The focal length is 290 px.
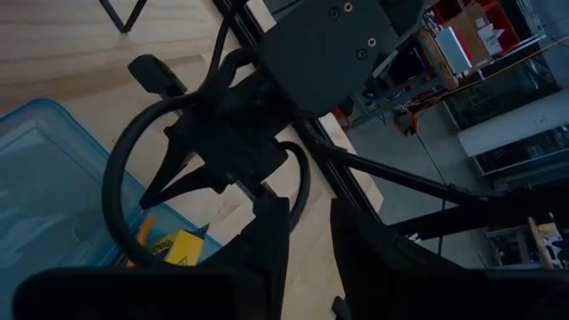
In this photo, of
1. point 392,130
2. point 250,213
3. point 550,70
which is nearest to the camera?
point 250,213

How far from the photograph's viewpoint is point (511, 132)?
476.6cm

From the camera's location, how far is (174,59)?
1.399 feet

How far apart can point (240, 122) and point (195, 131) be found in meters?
0.03

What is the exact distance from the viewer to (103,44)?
0.35 meters

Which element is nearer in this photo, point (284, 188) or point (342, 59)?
point (342, 59)

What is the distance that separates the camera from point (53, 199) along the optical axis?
256mm

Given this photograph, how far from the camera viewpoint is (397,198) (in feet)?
10.00

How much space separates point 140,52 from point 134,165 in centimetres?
16.8

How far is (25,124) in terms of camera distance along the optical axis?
0.26m

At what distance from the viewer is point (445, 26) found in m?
2.29

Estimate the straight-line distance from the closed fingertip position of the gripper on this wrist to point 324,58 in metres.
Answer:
0.10

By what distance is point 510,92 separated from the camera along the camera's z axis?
15.241 feet

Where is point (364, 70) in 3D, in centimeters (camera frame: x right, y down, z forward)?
(4.4, -5.3, 16.4)

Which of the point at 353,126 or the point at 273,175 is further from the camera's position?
the point at 353,126

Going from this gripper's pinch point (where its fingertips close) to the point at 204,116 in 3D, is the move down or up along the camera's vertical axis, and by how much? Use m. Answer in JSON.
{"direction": "up", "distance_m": 0.052}

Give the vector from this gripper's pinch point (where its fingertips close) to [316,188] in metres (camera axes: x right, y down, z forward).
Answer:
(0.049, 0.029, 0.453)

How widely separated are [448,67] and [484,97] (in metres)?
3.76

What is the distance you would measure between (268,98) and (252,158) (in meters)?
0.06

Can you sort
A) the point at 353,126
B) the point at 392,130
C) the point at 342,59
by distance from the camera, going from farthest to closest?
1. the point at 392,130
2. the point at 353,126
3. the point at 342,59

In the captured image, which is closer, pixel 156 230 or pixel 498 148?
pixel 156 230

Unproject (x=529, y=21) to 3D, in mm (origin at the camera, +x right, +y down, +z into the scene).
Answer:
(3070, -1787, 3604)

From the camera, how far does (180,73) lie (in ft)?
1.39

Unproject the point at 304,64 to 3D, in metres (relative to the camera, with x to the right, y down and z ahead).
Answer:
(0.010, -0.056, 0.162)

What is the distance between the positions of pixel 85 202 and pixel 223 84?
0.623ft

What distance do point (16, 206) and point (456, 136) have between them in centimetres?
621.4

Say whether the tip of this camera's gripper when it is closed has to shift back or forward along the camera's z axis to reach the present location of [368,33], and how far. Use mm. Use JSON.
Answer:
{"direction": "forward", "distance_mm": 49}
